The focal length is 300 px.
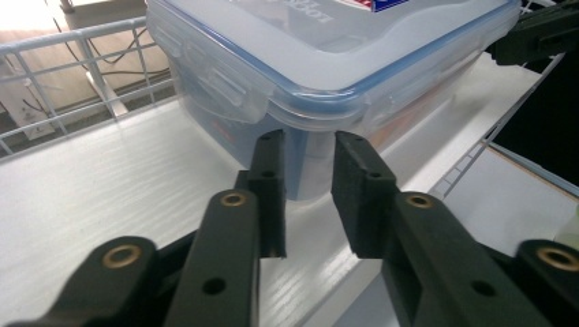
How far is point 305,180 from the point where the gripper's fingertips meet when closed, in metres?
0.01

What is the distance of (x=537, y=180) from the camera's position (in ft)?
1.52

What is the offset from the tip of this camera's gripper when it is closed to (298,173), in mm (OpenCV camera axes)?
(-6, 2, 6)

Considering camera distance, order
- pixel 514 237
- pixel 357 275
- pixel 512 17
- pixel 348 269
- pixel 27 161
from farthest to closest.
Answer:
pixel 514 237
pixel 357 275
pixel 512 17
pixel 27 161
pixel 348 269

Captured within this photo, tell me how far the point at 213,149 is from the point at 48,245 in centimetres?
8.7

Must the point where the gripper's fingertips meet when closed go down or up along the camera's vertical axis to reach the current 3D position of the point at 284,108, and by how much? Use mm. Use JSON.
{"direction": "up", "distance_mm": 19}

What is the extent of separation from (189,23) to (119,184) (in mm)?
88

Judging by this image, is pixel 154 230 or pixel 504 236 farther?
pixel 504 236

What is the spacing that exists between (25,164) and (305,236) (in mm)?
148

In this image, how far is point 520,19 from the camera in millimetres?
204

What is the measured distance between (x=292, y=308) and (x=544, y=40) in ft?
0.74

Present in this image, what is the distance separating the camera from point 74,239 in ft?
0.42

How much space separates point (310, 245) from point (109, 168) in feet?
0.37

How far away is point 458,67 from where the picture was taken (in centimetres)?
16.7

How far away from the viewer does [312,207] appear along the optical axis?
143 mm

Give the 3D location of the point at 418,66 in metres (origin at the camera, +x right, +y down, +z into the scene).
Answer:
(0.052, -0.039, 0.119)

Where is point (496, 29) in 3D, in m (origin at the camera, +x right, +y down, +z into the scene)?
(0.123, -0.080, 0.175)

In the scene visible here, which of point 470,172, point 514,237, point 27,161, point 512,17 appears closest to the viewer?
point 27,161

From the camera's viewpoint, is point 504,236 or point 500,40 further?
point 504,236

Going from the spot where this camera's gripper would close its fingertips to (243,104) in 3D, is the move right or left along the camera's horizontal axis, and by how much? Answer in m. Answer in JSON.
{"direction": "left", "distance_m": 0.026}

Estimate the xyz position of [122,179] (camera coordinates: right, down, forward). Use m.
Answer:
(-0.086, 0.008, 0.151)

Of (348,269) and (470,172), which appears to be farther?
(470,172)

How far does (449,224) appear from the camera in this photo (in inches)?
2.26

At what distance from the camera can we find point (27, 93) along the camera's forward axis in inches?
45.66

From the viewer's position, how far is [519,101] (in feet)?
0.78

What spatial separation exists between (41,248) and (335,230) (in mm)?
126

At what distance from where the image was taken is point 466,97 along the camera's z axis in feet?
0.75
